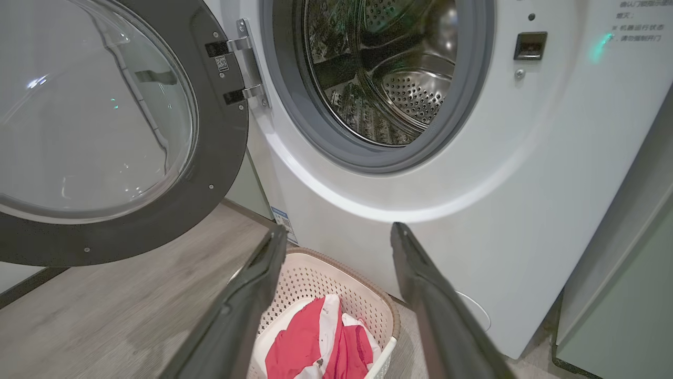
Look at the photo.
From where the picture was taken, point (269, 143) is about 0.528 m away.
The distance from the camera to point (317, 238) is 0.619 m.
The range from the camera to point (514, 51) is 0.224 m.
The camera sees point (317, 353) at a depth of 0.414 m.
Relative to the camera, point (468, 299) sits at a depth of 0.406 m.
The real-world distance between point (317, 353) and point (269, 143) is approximately 0.393 m.
